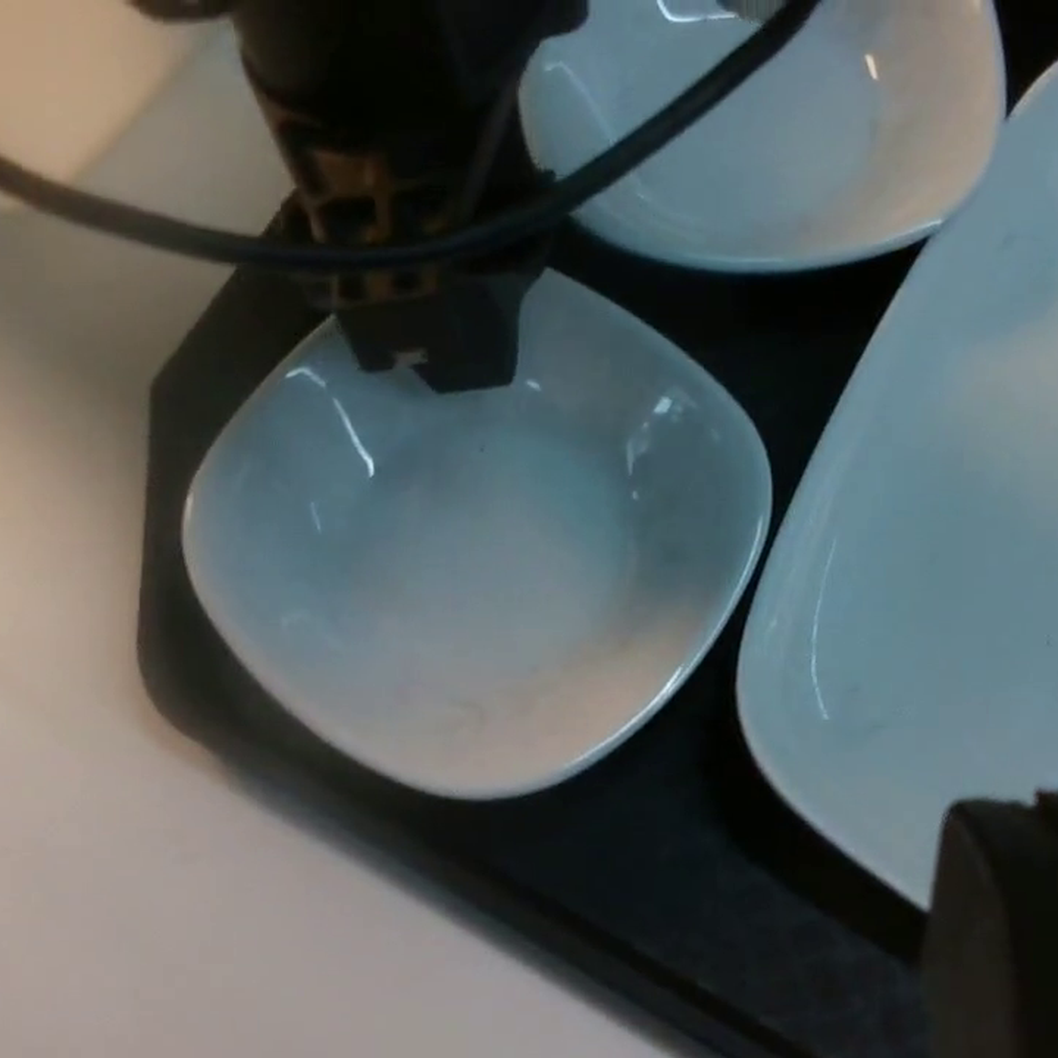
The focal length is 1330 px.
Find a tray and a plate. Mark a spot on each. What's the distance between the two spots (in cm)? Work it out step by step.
Tray: pixel (642, 872), depth ≈ 30.6 cm
Plate: pixel (473, 553), depth ≈ 33.5 cm
Offset across the image ≈ 8.4 cm
Depth offset = 33.5 - 30.6 = 2.9 cm
Total distance = √(offset across the image² + depth offset²) = √(8.4² + 2.9²) = 8.9 cm
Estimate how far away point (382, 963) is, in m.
0.306
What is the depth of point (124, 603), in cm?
34.2
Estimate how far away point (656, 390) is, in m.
0.332
